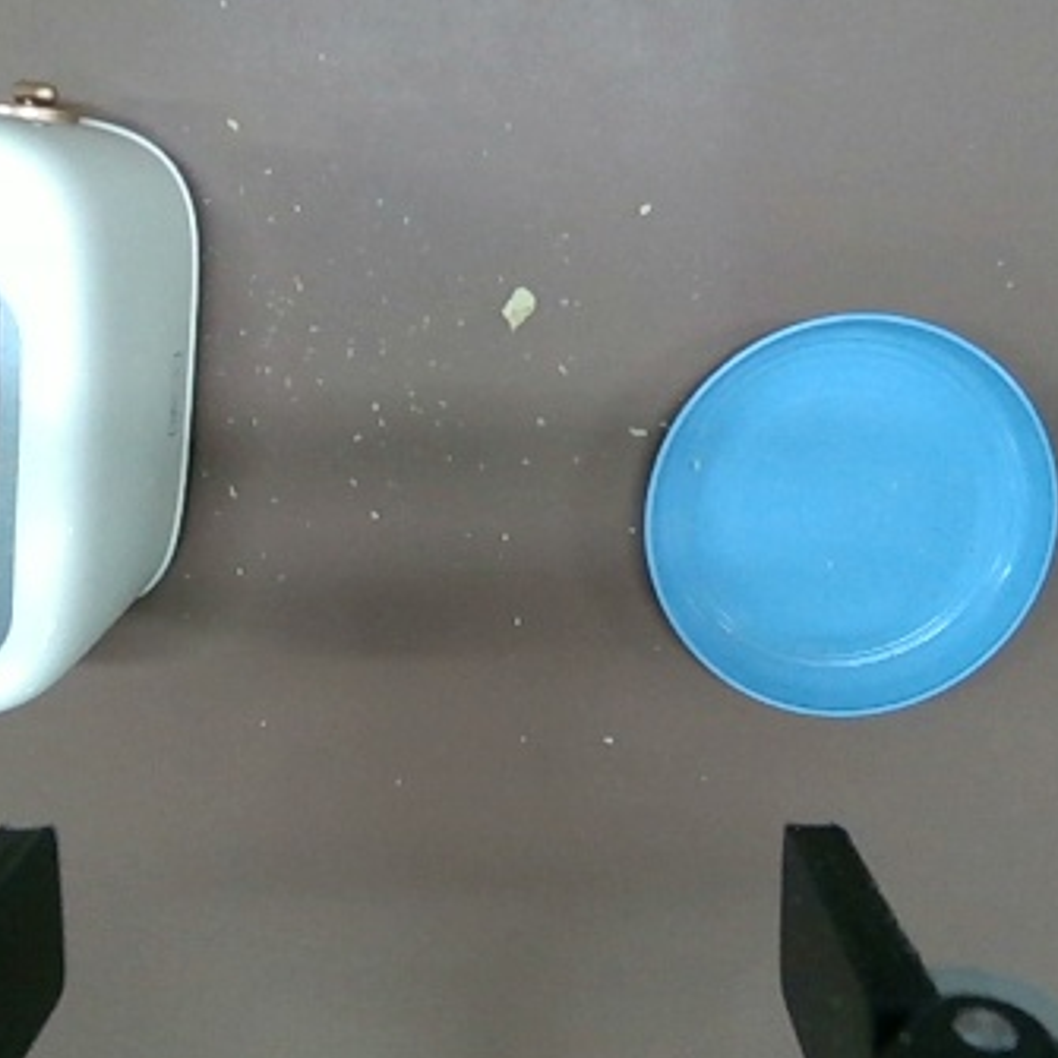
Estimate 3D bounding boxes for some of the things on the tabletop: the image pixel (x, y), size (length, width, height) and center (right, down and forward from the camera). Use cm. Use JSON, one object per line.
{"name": "blue plate", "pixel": [851, 516], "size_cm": [19.4, 18.9, 1.7], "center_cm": [15.6, -0.6, 60.1]}

